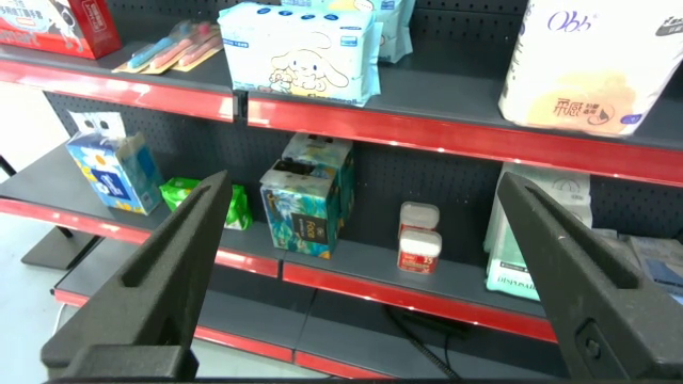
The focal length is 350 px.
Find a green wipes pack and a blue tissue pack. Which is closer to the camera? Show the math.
Green wipes pack: pixel (176, 190), depth ~ 77.4 cm
Blue tissue pack: pixel (302, 51), depth ~ 43.7 cm
Compare the depths: 43.7 < 77.4
Closer: blue tissue pack
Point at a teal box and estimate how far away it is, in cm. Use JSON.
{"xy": [300, 191], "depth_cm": 65.4}
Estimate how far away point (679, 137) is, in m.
0.410
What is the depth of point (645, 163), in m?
0.415
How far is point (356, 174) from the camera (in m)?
0.885
